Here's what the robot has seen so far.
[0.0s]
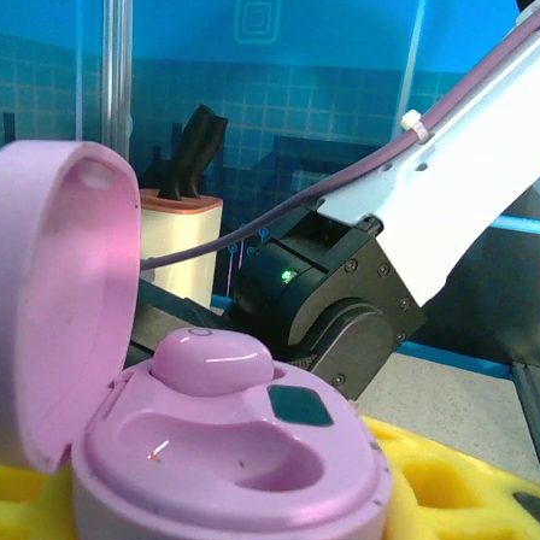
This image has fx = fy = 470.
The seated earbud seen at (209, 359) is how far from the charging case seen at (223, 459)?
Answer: 0.7 inches
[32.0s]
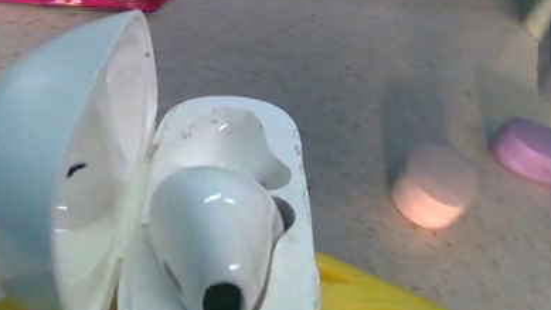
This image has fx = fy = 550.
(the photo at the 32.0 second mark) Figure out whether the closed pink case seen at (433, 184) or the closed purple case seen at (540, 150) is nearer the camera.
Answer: The closed pink case.
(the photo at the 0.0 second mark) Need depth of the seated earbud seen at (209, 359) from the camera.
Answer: That's 2.9 inches.
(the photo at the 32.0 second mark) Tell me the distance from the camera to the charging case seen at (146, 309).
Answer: The charging case seen at (146, 309) sits about 2.0 inches away.
